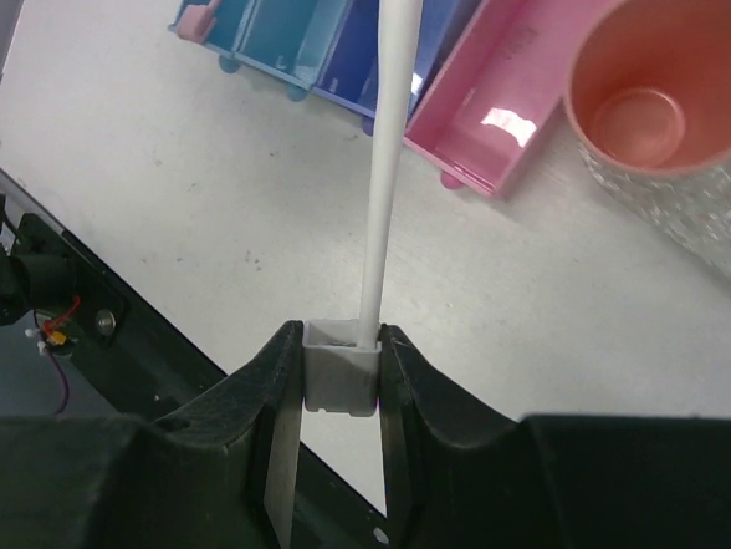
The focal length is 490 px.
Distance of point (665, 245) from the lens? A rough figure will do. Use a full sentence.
The estimated depth of point (665, 245) from the camera is 338 millimetres.

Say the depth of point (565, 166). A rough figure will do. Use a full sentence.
The depth at point (565, 166) is 359 millimetres.

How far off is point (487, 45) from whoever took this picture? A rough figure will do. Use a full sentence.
Point (487, 45) appears at a camera distance of 347 millimetres.

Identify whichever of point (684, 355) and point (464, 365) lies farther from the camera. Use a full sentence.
In terms of distance to the camera, between point (684, 355) and point (464, 365) the larger belongs to point (464, 365).

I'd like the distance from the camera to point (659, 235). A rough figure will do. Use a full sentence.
Relative to the camera, point (659, 235) sits at a depth of 340 millimetres.

